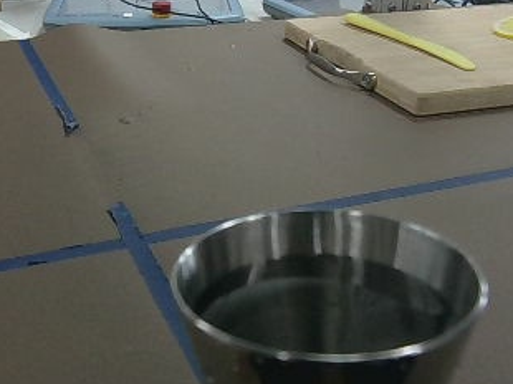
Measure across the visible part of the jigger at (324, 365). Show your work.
True size ≈ 5.2 cm
Edges: (201, 365), (454, 365)
Apparent size = 454 − 201 = 253 px
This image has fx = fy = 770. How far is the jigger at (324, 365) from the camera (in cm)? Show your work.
Depth = focal length × true size ÷ apparent size = 770 × 5.2 ÷ 253 = 15.8 cm
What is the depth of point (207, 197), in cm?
42.1
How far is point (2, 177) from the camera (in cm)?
44.0
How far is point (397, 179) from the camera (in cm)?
45.0
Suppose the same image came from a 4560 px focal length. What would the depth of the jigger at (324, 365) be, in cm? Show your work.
Depth = focal length × true size ÷ apparent size = 4560 × 5.2 ÷ 253 = 93.7 cm
